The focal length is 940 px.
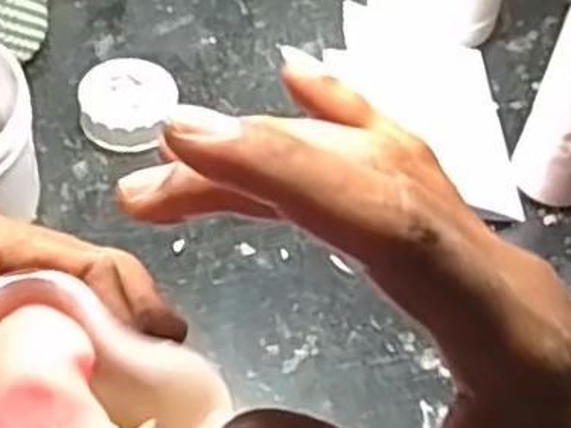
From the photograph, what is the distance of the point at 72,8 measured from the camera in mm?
483

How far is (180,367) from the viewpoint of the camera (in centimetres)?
21.0

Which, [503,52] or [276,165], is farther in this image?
[503,52]

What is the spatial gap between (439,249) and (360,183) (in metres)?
0.021

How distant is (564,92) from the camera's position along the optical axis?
0.382 meters

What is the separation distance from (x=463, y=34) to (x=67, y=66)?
0.645 ft

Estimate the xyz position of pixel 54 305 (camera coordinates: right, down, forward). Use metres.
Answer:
(-0.053, 0.021, 0.212)

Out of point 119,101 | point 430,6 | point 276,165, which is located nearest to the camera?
point 276,165

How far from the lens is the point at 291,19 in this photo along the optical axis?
492mm

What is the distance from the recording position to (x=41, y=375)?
198 millimetres

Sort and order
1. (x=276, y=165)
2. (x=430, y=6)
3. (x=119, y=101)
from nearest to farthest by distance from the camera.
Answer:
(x=276, y=165)
(x=119, y=101)
(x=430, y=6)

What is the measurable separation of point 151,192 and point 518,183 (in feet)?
0.829

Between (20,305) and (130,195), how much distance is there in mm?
35

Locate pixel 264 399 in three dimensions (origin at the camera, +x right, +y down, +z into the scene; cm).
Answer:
(-0.8, 7.1, 36.1)

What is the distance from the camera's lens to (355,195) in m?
0.181

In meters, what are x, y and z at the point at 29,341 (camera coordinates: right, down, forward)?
(-0.056, 0.028, 0.203)

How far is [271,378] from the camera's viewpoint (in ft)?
1.186

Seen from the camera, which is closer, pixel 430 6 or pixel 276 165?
pixel 276 165

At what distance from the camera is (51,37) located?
46.4 centimetres

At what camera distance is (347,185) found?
181 mm

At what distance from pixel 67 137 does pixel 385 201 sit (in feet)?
0.877

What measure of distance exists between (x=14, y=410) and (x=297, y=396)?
7.02 inches
